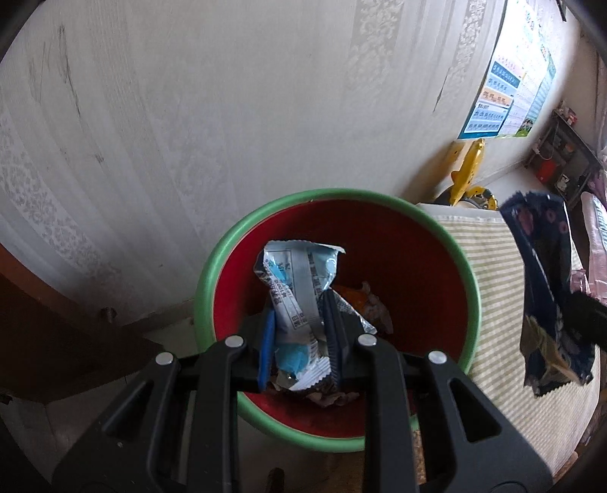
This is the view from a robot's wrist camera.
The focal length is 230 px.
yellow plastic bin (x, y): Not in frame
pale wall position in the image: (x=228, y=114)
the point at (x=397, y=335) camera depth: 27.8 centimetres
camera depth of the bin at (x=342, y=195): 24.0 centimetres
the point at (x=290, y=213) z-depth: 23.9 centimetres
